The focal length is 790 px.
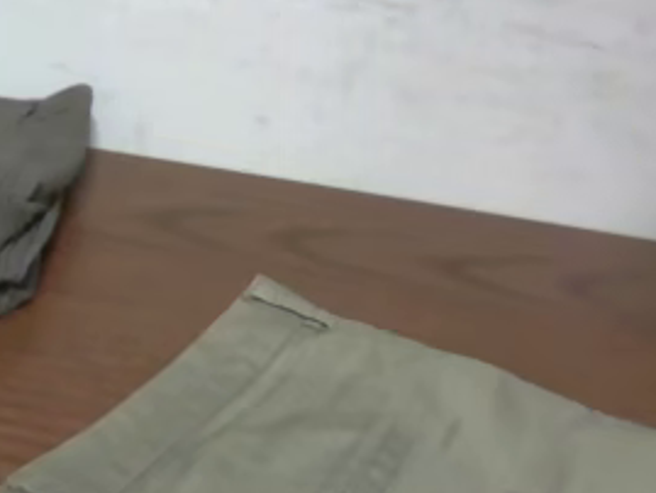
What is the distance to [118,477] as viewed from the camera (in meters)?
0.31

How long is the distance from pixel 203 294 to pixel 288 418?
0.11 meters

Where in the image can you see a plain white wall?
(440, 8)

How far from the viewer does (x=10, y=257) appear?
1.301 feet

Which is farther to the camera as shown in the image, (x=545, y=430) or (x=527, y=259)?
(x=527, y=259)

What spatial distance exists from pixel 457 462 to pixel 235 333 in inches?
5.19

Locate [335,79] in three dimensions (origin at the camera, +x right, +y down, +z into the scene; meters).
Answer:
(0.003, -0.119, 0.580)

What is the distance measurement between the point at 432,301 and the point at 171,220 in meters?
0.17

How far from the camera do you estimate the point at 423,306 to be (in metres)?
0.49

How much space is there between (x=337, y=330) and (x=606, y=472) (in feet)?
0.50

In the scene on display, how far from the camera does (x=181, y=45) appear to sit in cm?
55.9

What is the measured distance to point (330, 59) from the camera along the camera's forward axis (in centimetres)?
57.3

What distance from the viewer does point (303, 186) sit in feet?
2.00

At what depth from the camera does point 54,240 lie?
46.3 centimetres

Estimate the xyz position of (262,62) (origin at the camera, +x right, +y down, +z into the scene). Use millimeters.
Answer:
(-48, -130, 570)

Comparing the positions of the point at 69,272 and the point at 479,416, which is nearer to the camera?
the point at 479,416

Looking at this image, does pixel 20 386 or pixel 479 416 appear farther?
pixel 479 416

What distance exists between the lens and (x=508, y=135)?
0.61 metres
